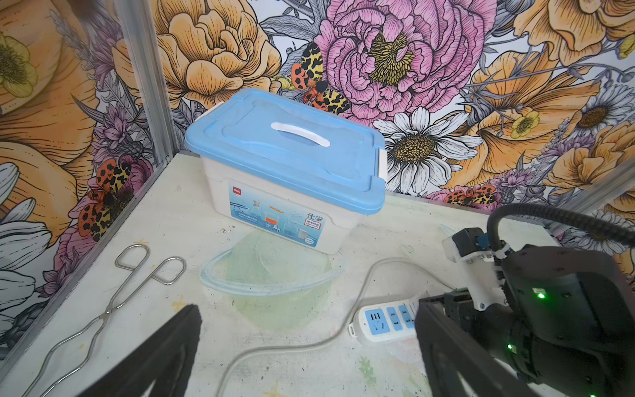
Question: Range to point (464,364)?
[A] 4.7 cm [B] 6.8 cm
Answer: [B]

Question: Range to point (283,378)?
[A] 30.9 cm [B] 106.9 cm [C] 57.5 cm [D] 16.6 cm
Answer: [A]

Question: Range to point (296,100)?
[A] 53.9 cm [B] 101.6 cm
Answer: [A]

